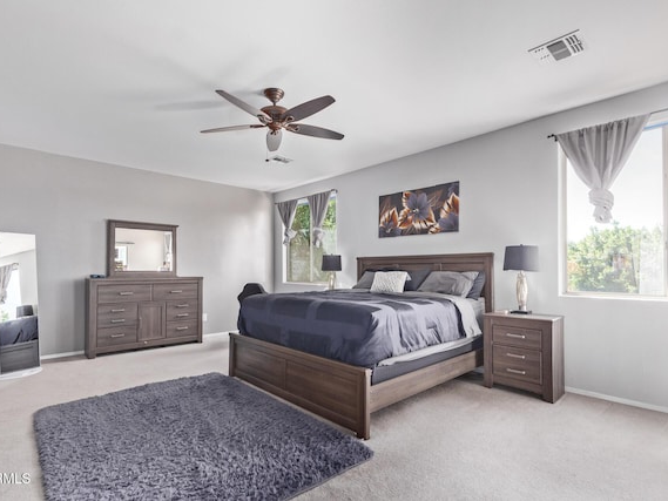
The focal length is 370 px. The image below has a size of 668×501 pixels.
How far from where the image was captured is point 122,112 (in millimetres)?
3537

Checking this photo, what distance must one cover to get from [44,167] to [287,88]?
380 cm

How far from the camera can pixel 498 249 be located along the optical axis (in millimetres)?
4183

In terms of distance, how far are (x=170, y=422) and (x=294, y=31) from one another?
9.28 feet

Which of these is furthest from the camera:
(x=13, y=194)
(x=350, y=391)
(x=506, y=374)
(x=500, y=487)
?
(x=13, y=194)

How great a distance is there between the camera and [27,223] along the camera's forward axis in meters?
4.63

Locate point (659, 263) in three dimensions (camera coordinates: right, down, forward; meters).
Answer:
(2.74, 0.11, 3.23)

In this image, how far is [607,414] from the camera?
9.94ft

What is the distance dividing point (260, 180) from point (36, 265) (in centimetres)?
336

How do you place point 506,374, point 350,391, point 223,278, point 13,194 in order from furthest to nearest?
point 223,278
point 13,194
point 506,374
point 350,391

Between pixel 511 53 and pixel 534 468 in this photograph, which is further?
pixel 511 53

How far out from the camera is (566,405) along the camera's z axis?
127 inches

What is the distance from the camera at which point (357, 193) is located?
232 inches

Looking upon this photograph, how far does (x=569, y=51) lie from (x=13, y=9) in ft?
11.5

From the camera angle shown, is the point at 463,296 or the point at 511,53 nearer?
the point at 511,53

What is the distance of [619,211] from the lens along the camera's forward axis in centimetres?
345

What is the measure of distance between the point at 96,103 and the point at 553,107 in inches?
168

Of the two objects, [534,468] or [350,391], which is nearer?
[534,468]

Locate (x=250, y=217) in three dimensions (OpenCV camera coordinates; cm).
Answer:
(-159, -63, 705)

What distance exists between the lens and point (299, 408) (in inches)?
118

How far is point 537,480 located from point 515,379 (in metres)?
1.54

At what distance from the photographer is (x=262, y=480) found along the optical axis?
1.97 m

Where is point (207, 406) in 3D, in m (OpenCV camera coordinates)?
(-1.03, 1.27, 2.99)
